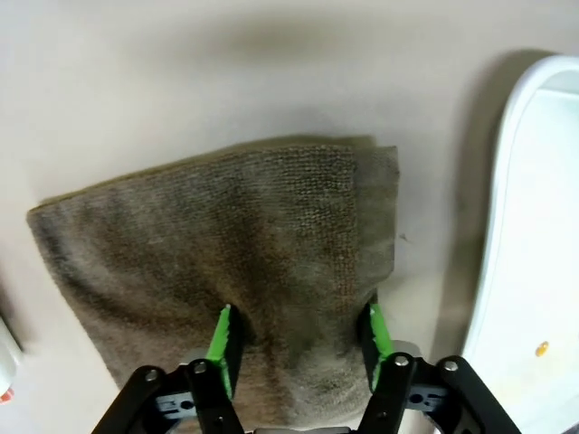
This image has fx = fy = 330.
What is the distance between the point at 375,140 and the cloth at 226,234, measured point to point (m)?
I get 0.072 m.
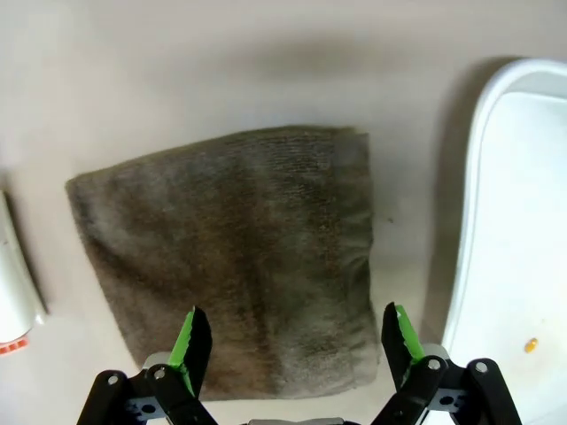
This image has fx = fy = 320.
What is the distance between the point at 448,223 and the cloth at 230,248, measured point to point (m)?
I get 0.118 m.
